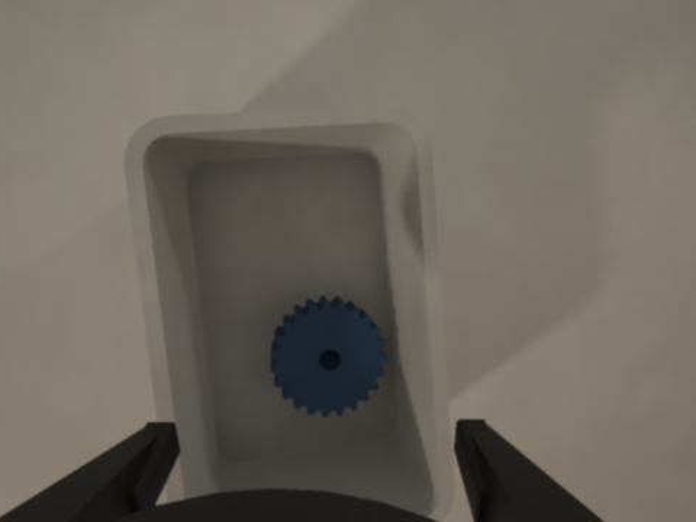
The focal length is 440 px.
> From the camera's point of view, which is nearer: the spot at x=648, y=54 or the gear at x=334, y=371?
gear at x=334, y=371
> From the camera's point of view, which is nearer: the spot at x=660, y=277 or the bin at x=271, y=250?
bin at x=271, y=250
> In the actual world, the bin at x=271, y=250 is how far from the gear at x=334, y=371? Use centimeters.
5.9
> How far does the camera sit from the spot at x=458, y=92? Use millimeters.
205
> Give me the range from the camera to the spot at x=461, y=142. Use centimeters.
20.7
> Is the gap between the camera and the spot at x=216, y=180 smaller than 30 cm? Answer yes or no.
yes
